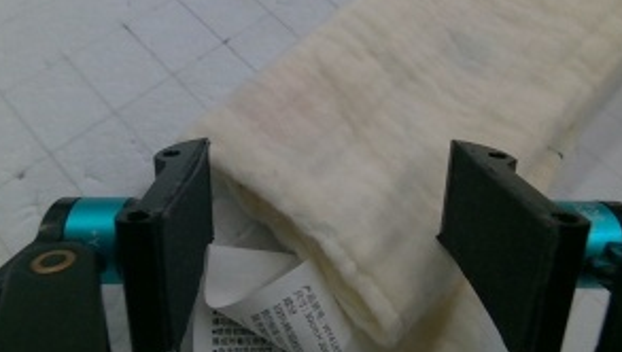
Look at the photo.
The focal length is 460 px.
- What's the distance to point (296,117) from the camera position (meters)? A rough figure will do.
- Roughly 0.11 meters from the viewpoint.
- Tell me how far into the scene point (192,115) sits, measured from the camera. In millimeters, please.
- Close to 126 millimeters.
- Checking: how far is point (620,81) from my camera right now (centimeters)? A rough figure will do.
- Roughly 16 centimeters.
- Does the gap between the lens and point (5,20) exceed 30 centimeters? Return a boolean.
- False
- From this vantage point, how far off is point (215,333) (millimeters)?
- Around 101 millimeters.
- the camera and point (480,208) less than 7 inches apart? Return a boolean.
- True
